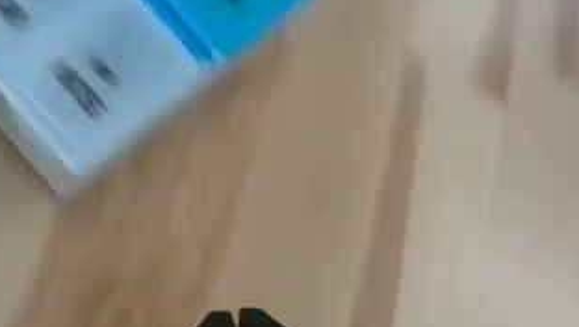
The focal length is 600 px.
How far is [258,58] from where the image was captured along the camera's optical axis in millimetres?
193

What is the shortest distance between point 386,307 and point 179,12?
106mm

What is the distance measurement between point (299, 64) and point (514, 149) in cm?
9.1

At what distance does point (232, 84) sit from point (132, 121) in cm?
5.8

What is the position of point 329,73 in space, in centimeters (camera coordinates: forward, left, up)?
(20.6, -1.2, 2.9)

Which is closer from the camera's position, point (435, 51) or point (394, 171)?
point (394, 171)

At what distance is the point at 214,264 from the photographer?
164 mm

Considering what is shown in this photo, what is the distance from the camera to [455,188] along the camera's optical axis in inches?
8.54

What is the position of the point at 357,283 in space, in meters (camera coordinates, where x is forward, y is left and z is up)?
(0.185, -0.020, -0.036)

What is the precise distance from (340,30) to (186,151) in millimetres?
75

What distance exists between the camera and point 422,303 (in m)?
0.19

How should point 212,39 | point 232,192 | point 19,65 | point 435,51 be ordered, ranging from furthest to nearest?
point 435,51, point 232,192, point 212,39, point 19,65

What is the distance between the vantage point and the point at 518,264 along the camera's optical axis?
0.22 meters

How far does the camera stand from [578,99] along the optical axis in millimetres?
264

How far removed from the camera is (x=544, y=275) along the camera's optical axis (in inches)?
8.84

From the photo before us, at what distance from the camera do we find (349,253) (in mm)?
187

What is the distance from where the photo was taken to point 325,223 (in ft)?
0.61

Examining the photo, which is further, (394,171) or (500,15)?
(500,15)

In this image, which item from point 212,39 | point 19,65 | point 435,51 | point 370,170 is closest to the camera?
point 19,65

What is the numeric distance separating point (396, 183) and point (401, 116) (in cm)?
2.5

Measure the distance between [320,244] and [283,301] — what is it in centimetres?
2.2

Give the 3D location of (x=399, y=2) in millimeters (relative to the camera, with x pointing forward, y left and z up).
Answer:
(232, -38, 57)

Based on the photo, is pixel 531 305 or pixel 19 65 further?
pixel 531 305
